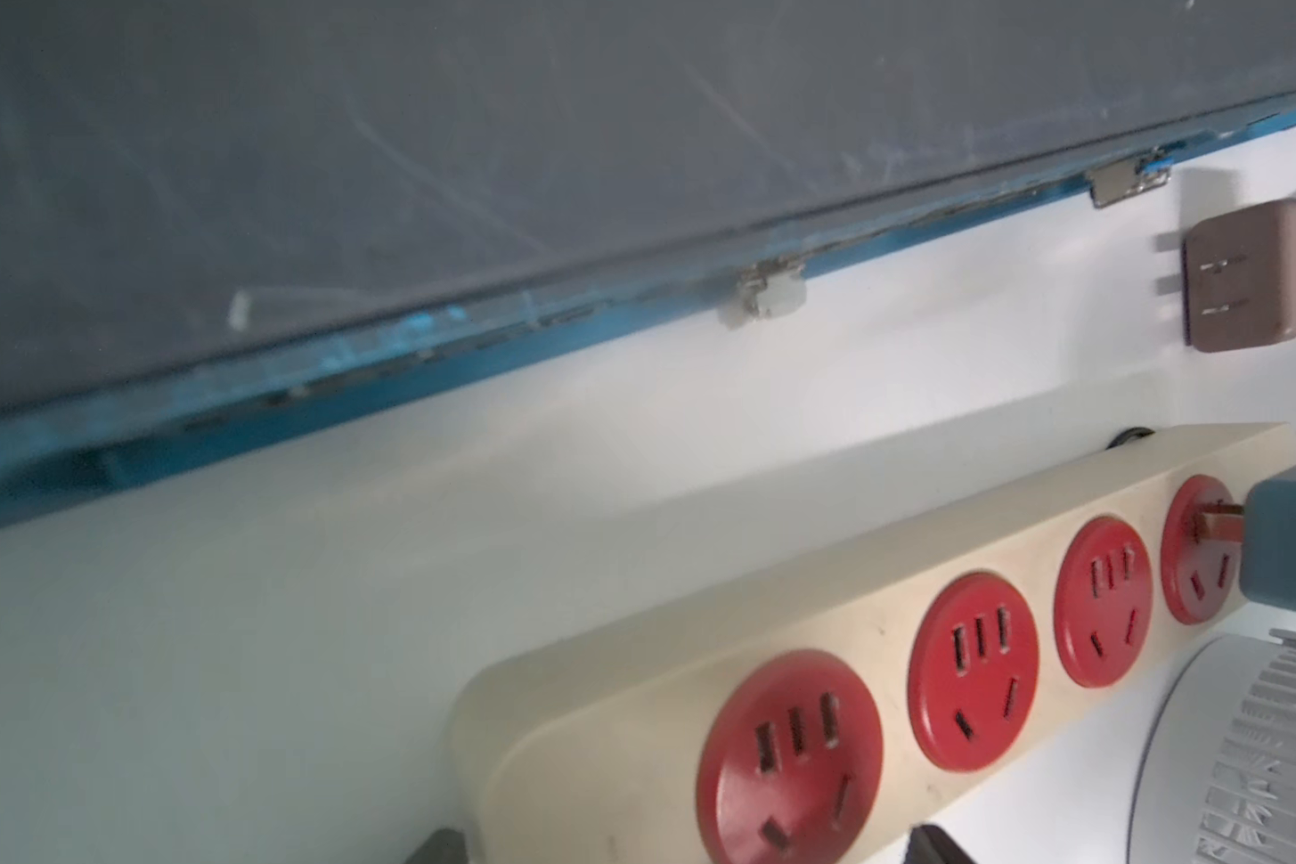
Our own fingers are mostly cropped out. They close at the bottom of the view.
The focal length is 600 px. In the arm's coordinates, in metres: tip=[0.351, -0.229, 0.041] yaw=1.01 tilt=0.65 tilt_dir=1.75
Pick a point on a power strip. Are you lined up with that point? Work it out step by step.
Power strip: pixel (616, 738)
Where the gripper would land if lowered straight down: (684, 850)
Error right in the picture ≈ -0.013 m
Error up in the picture ≈ 0.021 m
Picture right, in the arm's axes = (cos(yaw), sin(yaw)) = (cos(1.01), sin(1.01)) = (0.532, 0.847)
Picture up, in the arm's axes = (-sin(yaw), cos(yaw)) = (-0.847, 0.532)
Move = error right * picture right + error up * picture up = -0.013 * (0.532, 0.847) + 0.021 * (-0.847, 0.532) = (-0.025, 0.000) m
New position = tip + move = (0.351, -0.229) + (-0.025, 0.000) = (0.326, -0.229) m
Distance to move = sqrt((-0.025)^2 + 0.000^2) = 0.025 m
Lined up (within 0.02 m)? 0.025 >= 0.02, so no
